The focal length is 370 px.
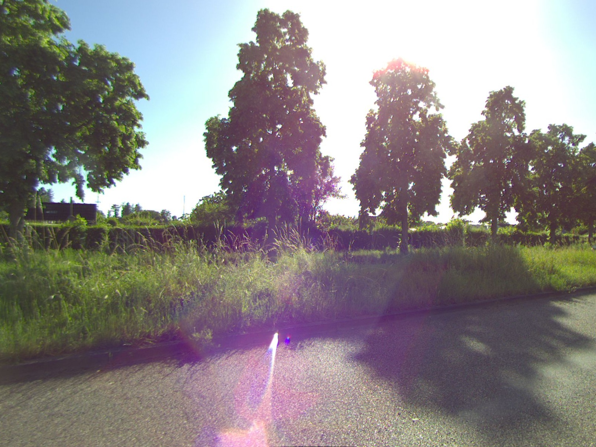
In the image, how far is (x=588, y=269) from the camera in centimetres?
1022

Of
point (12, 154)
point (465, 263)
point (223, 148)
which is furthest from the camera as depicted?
point (223, 148)

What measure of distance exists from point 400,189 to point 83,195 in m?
20.2

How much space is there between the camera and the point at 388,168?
2869cm

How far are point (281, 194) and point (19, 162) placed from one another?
11857 mm

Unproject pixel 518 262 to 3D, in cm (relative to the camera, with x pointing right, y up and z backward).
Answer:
(569, -96, -915)

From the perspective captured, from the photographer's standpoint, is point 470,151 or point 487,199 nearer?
point 487,199

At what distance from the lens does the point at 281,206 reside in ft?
74.4

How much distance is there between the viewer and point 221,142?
2205 cm

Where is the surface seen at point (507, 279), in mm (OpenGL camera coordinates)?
(4848, -1254, -8206)

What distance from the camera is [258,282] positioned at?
5.89 meters

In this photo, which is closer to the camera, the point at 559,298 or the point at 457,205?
the point at 559,298

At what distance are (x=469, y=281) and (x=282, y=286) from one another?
4.21 meters

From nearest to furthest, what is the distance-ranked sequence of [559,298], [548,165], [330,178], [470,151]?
1. [559,298]
2. [330,178]
3. [470,151]
4. [548,165]

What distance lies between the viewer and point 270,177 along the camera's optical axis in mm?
22163

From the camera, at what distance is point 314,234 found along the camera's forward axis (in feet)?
92.4

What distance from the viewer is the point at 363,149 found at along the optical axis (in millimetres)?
28584

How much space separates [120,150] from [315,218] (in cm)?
1452

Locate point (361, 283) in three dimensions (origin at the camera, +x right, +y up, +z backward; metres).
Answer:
(1.20, -1.08, -6.83)

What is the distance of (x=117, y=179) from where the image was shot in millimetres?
20690

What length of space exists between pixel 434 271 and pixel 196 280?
210 inches

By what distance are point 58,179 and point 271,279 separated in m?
19.7

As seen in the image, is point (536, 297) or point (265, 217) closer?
point (536, 297)
